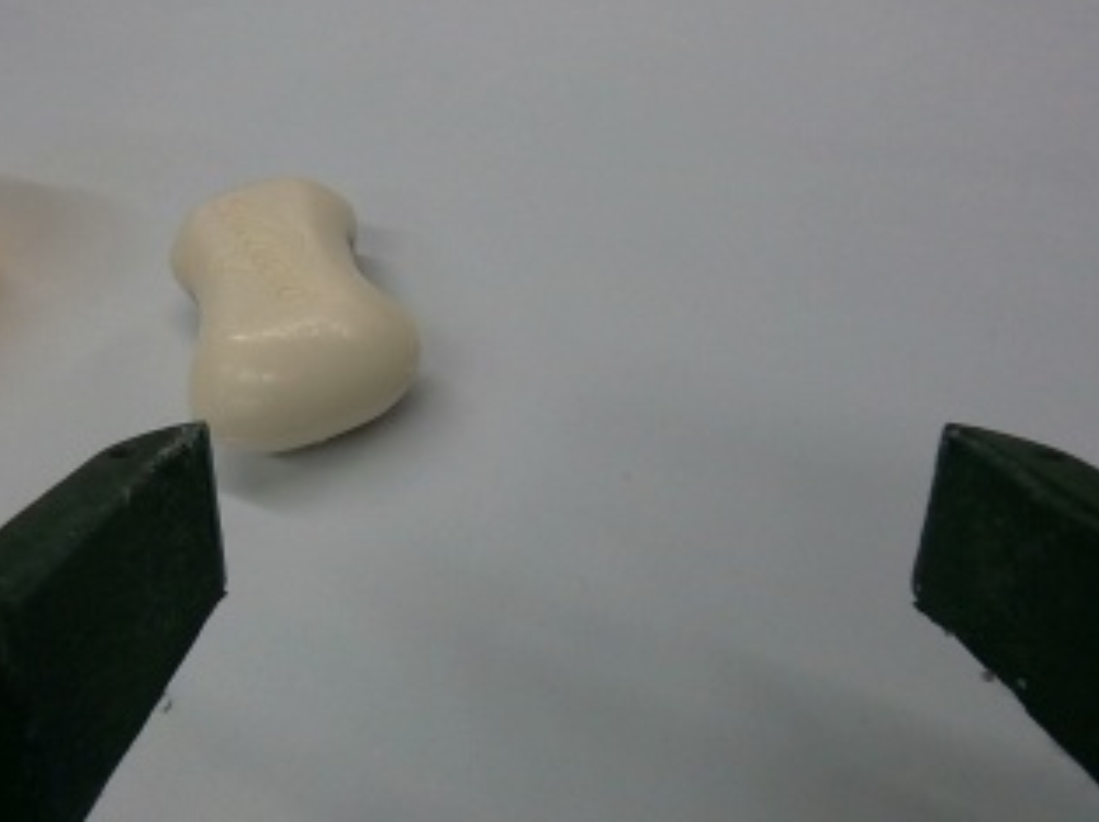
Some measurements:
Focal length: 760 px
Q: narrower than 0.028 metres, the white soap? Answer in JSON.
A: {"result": false}
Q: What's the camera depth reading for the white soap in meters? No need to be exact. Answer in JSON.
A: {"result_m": 0.16}
